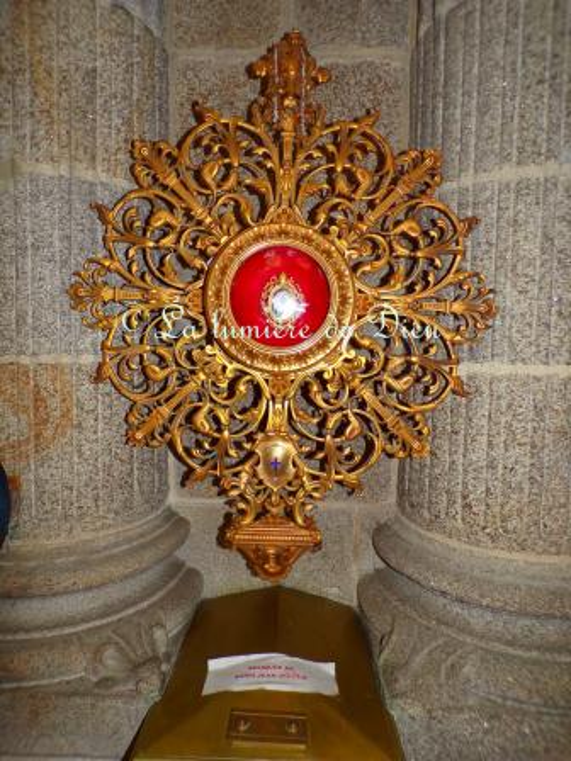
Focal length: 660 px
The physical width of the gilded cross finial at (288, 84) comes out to 10.2 cm.
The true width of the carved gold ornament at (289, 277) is 56.8 cm.
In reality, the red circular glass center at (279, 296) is 13.2 cm wide.
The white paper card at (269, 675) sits 86.7 cm from the camera.
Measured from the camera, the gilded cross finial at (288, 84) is 87.3 cm away.
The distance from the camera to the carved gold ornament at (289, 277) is 85.9 cm.
